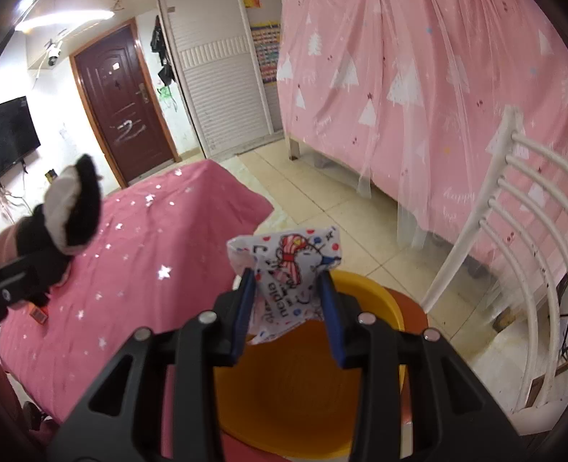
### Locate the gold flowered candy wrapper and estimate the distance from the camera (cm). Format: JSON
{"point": null, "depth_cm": null}

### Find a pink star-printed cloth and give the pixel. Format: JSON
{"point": [149, 241]}

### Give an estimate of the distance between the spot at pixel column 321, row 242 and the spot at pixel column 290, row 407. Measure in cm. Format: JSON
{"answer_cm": 36.0}

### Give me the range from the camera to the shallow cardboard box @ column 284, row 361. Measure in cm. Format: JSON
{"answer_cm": null}

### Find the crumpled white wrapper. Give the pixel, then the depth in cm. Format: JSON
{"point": [288, 271], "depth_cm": 11.1}

